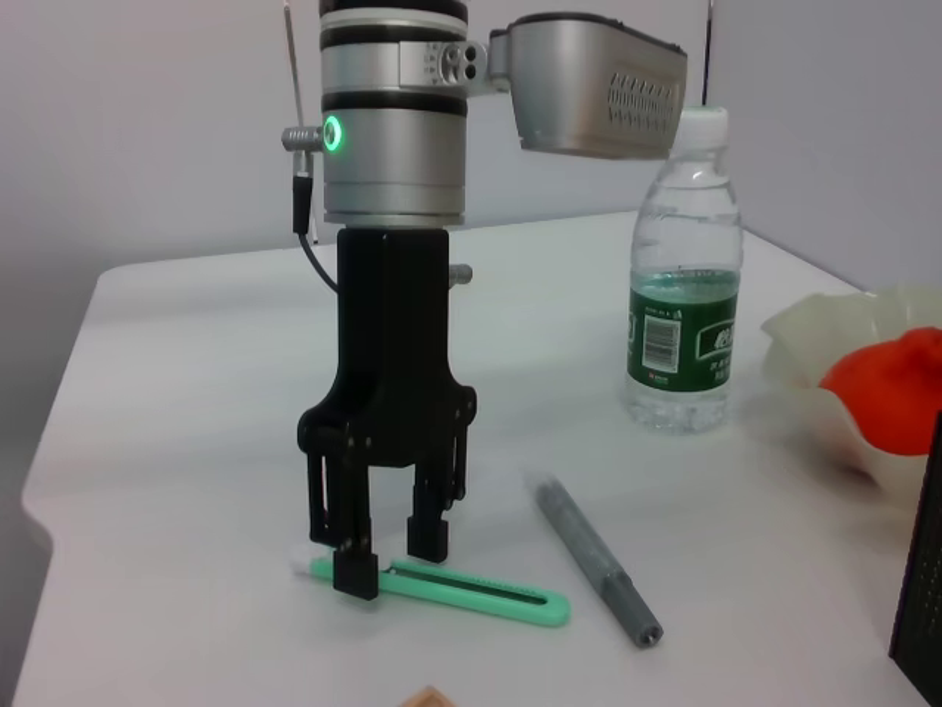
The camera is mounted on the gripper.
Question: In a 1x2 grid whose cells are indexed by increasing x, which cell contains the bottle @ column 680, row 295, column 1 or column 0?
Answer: column 1

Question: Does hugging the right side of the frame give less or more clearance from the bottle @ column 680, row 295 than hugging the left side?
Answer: less

